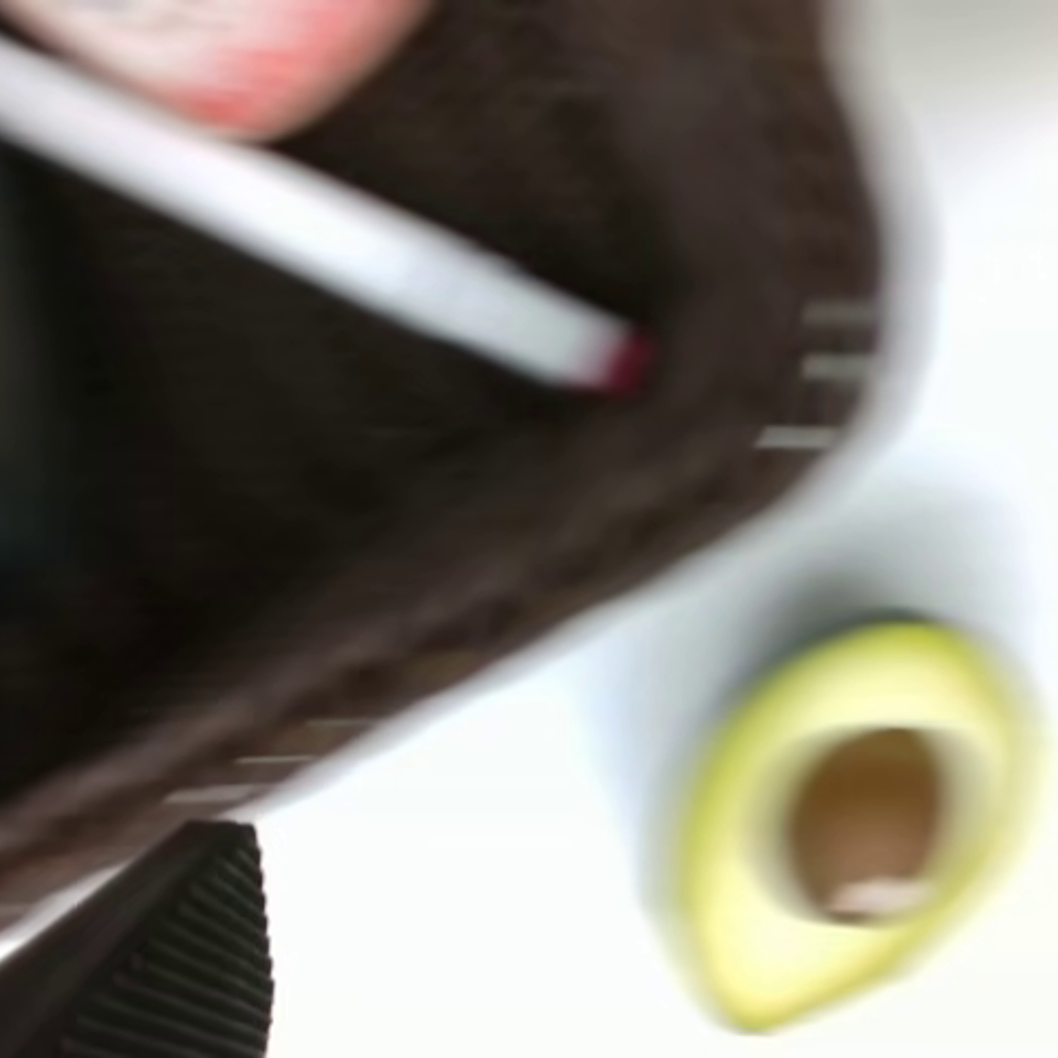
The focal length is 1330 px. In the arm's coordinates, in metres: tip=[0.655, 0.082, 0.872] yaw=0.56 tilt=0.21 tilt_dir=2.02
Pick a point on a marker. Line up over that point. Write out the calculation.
Marker: pixel (311, 225)
Spot straight below the gripper: (652, 536)
Offset right in the picture: about -0.061 m
Offset up in the picture: about 0.062 m
Picture right, in the arm's axes = (cos(yaw), sin(yaw)) = (cos(0.56), sin(0.56)) = (0.847, 0.531)
Picture up, in the arm's axes = (-sin(yaw), cos(yaw)) = (-0.531, 0.847)
Move = offset right * picture right + offset up * picture up = -0.061 * (0.847, 0.531) + 0.062 * (-0.531, 0.847) = (-0.085, 0.020) m
New position = tip + move = (0.655, 0.082) + (-0.085, 0.020) = (0.570, 0.102) m
Distance to move = sqrt((-0.085)^2 + 0.020^2) = 0.087 m
Lined up before moving (within 0.02 m)? 0.087 >= 0.02, so no
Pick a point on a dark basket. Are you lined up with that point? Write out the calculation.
Dark basket: pixel (336, 512)
Spot straight below the gripper: (652, 536)
Offset right in the picture: about -0.061 m
Offset up in the picture: about 0.009 m
Picture right, in the arm's axes = (cos(yaw), sin(yaw)) = (cos(0.56), sin(0.56)) = (0.847, 0.531)
Picture up, in the arm's axes = (-sin(yaw), cos(yaw)) = (-0.531, 0.847)
Move = offset right * picture right + offset up * picture up = -0.061 * (0.847, 0.531) + 0.009 * (-0.531, 0.847) = (-0.056, -0.025) m
New position = tip + move = (0.655, 0.082) + (-0.056, -0.025) = (0.599, 0.057) m
Distance to move = sqrt((-0.056)^2 + (-0.025)^2) = 0.061 m
Lined up (within 0.02 m)? 0.061 >= 0.02, so no
